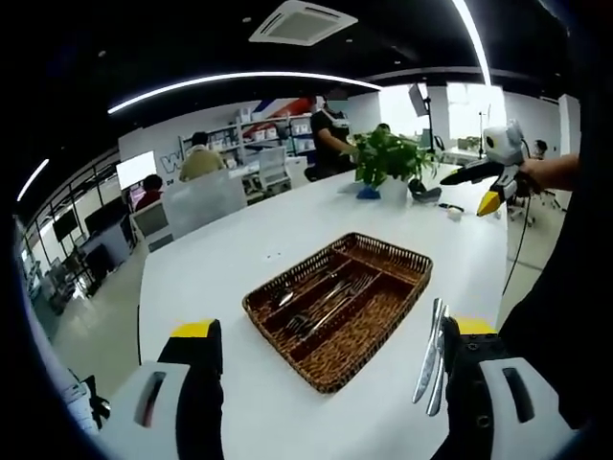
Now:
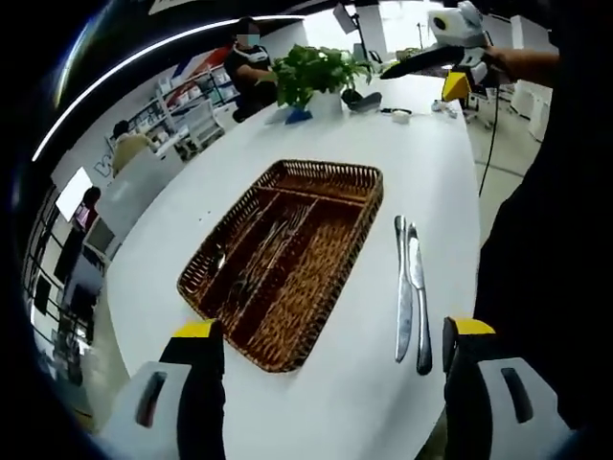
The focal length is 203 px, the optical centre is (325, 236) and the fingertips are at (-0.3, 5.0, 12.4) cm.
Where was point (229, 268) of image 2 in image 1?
[294, 305]
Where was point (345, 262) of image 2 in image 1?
[392, 324]
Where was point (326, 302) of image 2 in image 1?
[371, 349]
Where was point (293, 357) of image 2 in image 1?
[333, 383]
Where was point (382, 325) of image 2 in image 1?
[409, 374]
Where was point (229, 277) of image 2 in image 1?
[292, 311]
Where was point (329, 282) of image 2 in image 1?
[377, 336]
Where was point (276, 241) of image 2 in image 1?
[339, 296]
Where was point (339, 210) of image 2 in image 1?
[395, 284]
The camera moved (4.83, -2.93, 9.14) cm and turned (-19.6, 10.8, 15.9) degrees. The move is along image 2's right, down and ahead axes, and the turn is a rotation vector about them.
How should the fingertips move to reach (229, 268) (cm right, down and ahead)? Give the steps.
Same point in image 1: (294, 305)
Lens distortion: too large to triangulate
Estimated depth ≈ 29.9 cm
Right of the camera ≈ -15.7 cm
Down from the camera ≈ 5.3 cm
Offset = (right, down, depth) − fingertips = (-15.7, 5.3, 29.9) − (-0.3, 5.0, 12.4) = (-15.4, 0.3, 17.5) cm
Would the fingertips close on that exact spot? no
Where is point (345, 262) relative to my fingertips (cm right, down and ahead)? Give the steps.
Same point in image 1: (392, 324)
Lens distortion: too large to triangulate
Estimated depth ≈ 26.1 cm
Right of the camera = (x − centre x) × depth / focal length = (345 − 325) × 26.1 / 203 = 2.6 cm
Down from the camera = (y − centre y) × depth / focal length = (262 − 236) × 26.1 / 203 = 3.3 cm
Offset = (right, down, depth) − fingertips = (2.6, 3.3, 26.1) − (-0.3, 5.0, 12.4) = (2.9, -1.7, 13.7) cm
Would the fingertips close on that exact spot? no
